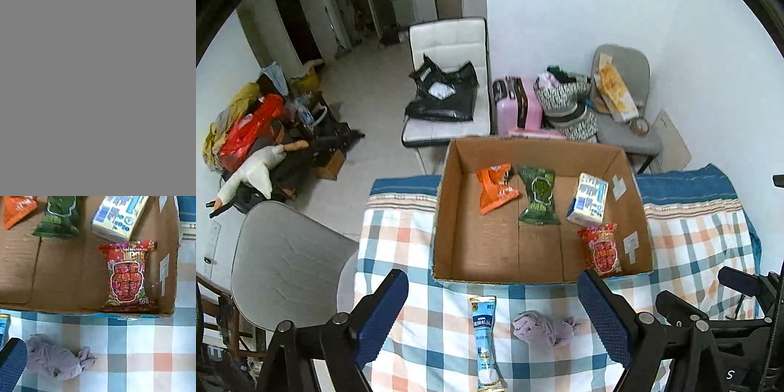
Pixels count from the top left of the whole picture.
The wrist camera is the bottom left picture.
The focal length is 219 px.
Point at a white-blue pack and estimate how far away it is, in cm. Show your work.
Position in the image: (121, 208)
Edge pixels: (101, 202), (138, 220)
Size in the image = √((138 − 101)² + (220 − 202)²) = 41 px
Actual size ≈ 6.2 cm
Depth = focal length × actual size ÷ size in the image = 219 × 6.2 ÷ 41 = 33.1 cm
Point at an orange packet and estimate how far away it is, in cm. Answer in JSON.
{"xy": [18, 200], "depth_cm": 32.9}
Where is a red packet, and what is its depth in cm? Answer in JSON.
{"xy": [127, 276], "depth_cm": 30.9}
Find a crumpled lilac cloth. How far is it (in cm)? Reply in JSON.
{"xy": [57, 357], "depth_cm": 28.7}
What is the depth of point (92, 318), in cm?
32.9
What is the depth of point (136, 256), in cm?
31.1
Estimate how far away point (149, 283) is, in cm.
33.6
